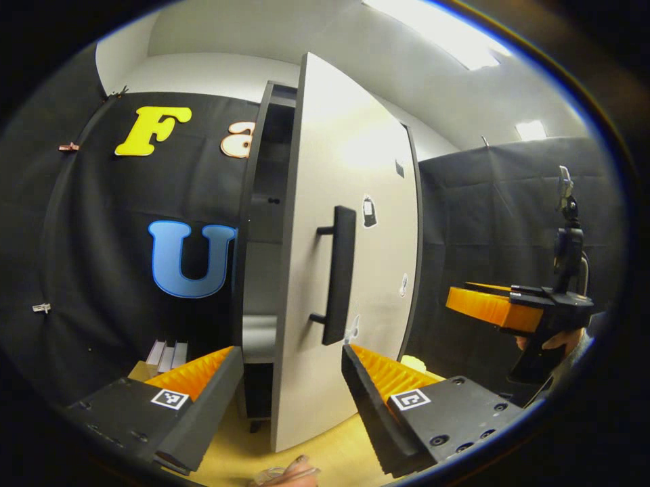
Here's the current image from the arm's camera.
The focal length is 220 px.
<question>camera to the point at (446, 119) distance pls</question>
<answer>181.0 centimeters</answer>
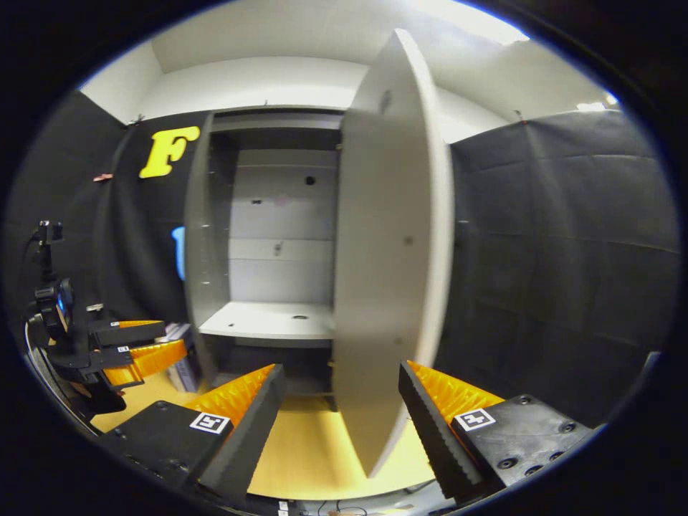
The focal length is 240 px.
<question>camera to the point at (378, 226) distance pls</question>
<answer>30.3 centimeters</answer>
